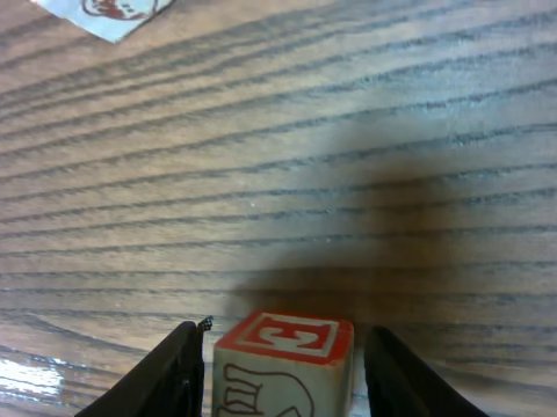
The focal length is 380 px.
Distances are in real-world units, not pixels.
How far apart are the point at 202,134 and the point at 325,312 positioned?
6.4 centimetres

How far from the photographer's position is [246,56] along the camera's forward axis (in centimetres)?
11.0

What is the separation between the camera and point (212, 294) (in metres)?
0.118

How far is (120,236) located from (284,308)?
0.060 meters

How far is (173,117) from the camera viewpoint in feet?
0.388

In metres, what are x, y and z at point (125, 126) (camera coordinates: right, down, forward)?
(-0.049, -0.027, 0.124)

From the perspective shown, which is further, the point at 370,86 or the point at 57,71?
the point at 57,71

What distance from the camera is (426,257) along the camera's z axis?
0.325 feet

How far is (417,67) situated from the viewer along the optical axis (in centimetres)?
9.6

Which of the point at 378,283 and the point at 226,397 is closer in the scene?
the point at 226,397

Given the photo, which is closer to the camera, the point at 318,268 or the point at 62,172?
the point at 318,268

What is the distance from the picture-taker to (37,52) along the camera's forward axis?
5.21 inches

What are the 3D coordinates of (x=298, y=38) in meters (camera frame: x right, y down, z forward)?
(0.006, -0.048, 0.105)

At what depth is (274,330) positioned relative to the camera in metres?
0.093

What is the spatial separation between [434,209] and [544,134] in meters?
0.031

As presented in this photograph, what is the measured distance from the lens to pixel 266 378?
3.15 inches

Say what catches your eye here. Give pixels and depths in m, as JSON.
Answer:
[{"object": "red-topped cube", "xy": [279, 342], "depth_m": 0.087}]

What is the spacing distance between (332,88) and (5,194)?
12.4 centimetres
